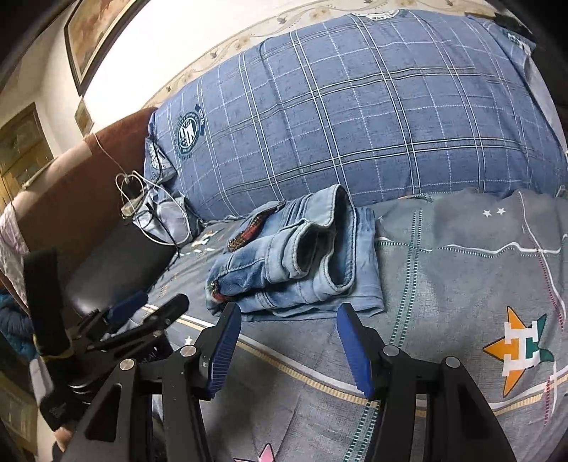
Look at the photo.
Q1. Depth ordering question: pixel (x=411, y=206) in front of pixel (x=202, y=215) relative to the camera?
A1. Yes

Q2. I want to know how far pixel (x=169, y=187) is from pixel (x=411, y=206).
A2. 27 inches

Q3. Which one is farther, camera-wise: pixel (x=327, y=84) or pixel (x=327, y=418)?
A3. Pixel (x=327, y=84)

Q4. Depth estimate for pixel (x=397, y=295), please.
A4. 9 inches

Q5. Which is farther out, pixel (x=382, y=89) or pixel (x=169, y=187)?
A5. Pixel (x=169, y=187)

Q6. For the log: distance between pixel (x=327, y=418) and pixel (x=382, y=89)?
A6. 20 inches

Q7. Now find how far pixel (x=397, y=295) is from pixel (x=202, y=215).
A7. 23 inches

